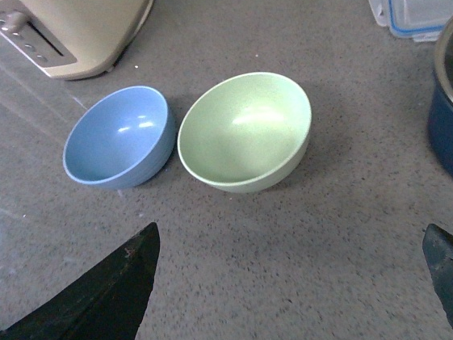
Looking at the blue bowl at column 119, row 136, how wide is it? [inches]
4.8 in
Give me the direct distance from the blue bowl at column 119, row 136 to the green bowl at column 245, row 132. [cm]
16.6 cm
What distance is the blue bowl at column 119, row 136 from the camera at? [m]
0.403 m
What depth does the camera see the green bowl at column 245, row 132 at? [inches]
13.9 in
